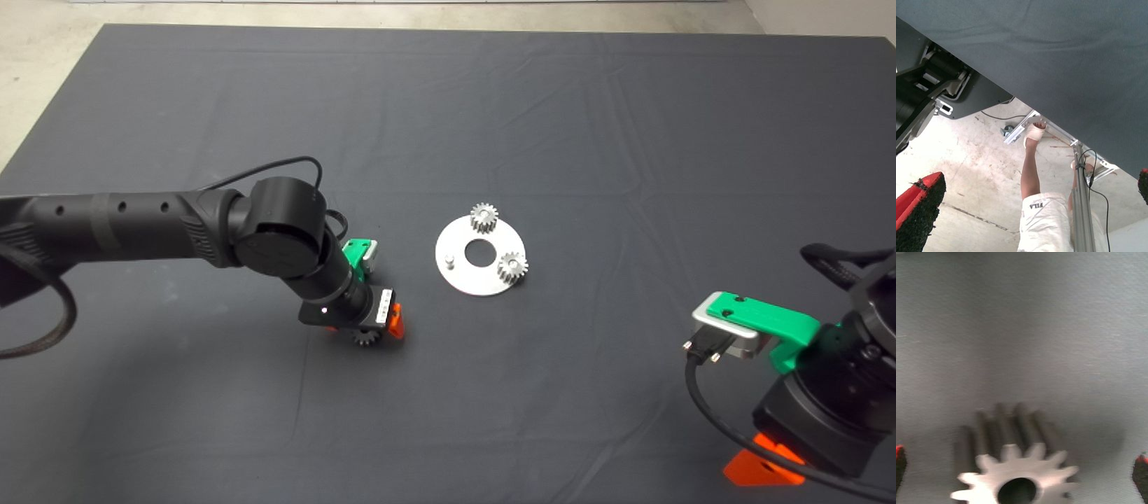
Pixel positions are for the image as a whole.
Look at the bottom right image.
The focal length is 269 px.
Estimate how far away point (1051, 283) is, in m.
0.082
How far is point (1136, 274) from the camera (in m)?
0.085
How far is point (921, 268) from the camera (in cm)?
7.5
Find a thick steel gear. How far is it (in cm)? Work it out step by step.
Pixel: (1012, 493)
Opposite edges: (957, 469), (1077, 469)
Span in pixels = 1077 - 957 = 120 px
Actual span: about 3.9 cm
Depth = focal length * actual span / span in pixels = 269 * 3.9 / 120 = 8.7 cm
